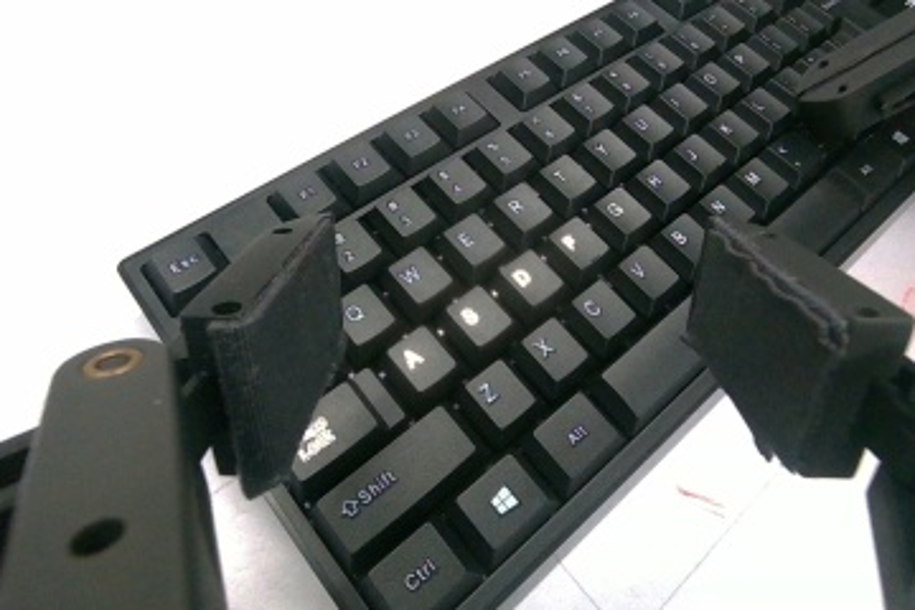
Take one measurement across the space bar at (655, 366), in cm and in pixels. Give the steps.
Real size ≈ 1.6 cm
Opposite edges: (635, 346), (680, 391)
Size in pixels = √((680 - 635)² + (391 - 346)²) = 64 px
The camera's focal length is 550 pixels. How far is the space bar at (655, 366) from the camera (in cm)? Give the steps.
Depth = focal length · real size / size in pixels = 550 · 1.6 / 64 = 13.8 cm
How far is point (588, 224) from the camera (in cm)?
16.7
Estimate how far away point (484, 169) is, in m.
0.17
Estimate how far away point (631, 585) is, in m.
0.14
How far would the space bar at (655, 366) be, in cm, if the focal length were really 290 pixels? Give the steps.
Depth = focal length · real size / size in pixels = 290 · 1.6 / 64 = 7.2 cm
